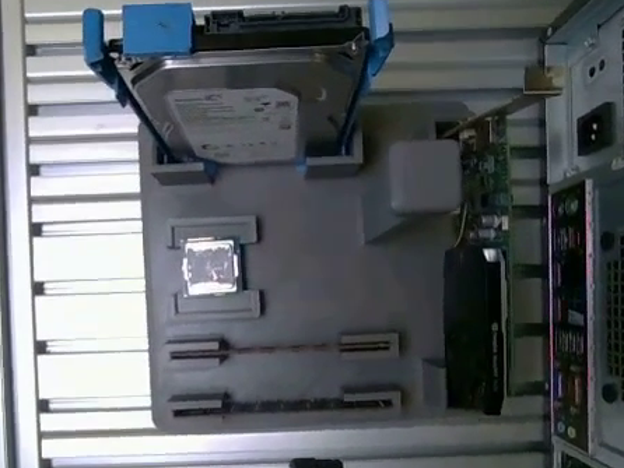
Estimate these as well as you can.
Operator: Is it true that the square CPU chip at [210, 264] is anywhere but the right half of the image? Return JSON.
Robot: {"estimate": "yes"}
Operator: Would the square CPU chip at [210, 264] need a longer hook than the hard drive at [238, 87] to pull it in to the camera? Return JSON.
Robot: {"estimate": "yes"}
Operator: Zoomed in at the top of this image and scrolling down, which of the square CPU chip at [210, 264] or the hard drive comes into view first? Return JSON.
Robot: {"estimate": "the hard drive"}
